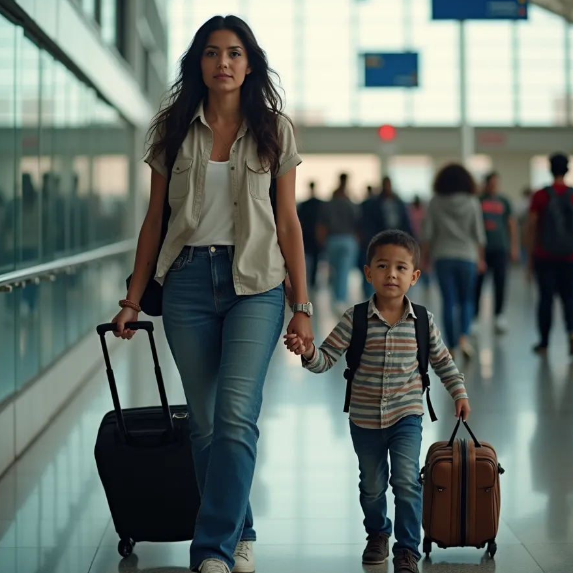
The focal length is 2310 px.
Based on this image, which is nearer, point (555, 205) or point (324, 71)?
point (555, 205)

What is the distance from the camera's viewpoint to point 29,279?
13642mm

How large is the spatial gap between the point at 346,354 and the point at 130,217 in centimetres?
2610

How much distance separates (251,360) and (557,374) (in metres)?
11.5

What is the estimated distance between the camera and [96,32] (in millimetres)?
20441

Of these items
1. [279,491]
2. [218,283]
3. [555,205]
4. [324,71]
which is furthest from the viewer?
[324,71]

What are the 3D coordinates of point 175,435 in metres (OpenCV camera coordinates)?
(-0.38, 0.51, 7.93)

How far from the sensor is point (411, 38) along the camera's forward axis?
74.5m

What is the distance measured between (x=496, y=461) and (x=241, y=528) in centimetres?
115

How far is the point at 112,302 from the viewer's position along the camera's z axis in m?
27.0

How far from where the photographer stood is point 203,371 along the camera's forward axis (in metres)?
7.42

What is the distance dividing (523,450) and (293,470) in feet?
5.25

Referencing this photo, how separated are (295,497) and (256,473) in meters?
1.07

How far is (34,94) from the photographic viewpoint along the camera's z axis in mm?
14561

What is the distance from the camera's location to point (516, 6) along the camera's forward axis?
32937 millimetres

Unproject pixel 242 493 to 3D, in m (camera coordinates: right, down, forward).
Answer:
(-0.13, 0.63, 7.07)

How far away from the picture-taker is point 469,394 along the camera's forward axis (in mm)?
16151

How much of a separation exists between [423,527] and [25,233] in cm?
641

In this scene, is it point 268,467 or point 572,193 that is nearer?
point 268,467

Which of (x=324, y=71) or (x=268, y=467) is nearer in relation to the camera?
(x=268, y=467)

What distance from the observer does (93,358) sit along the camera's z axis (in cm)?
1986

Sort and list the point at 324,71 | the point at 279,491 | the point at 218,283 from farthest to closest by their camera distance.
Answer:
the point at 324,71 → the point at 279,491 → the point at 218,283

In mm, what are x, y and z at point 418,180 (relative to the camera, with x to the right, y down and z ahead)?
(4284, -3457, 75090)
